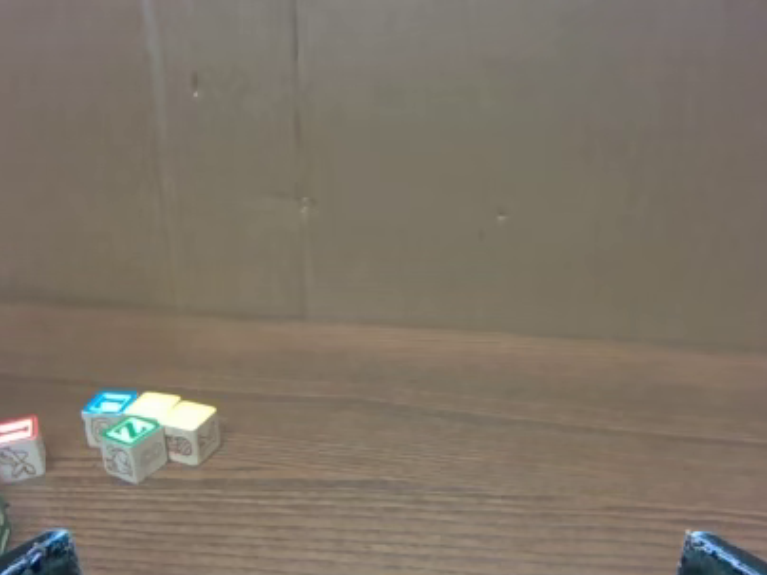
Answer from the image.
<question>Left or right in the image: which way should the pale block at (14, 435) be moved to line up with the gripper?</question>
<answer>right</answer>
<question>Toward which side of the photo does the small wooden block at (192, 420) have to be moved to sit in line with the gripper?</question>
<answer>right</answer>
